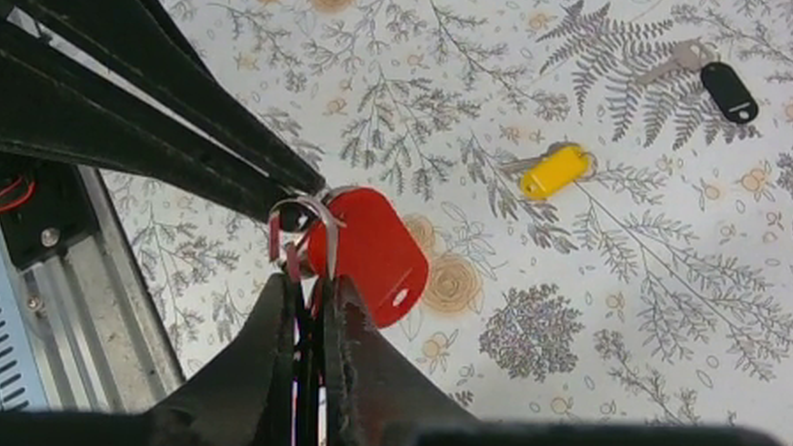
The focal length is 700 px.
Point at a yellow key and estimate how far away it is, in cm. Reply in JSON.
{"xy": [569, 161], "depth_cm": 45.7}
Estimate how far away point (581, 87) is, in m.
0.483
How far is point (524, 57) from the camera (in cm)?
50.2
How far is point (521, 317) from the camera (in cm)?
42.9
